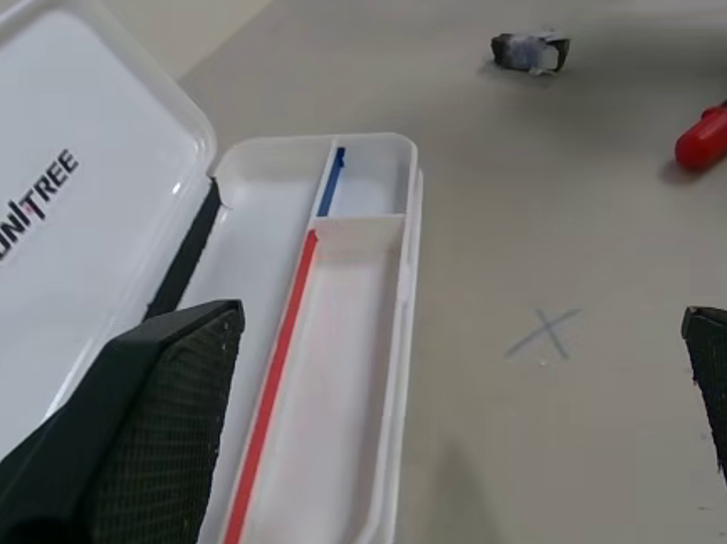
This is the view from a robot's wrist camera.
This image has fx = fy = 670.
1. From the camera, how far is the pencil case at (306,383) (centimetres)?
20 cm
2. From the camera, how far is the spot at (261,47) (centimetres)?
40 cm
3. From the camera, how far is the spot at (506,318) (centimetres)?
21 cm
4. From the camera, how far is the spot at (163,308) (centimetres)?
22 cm
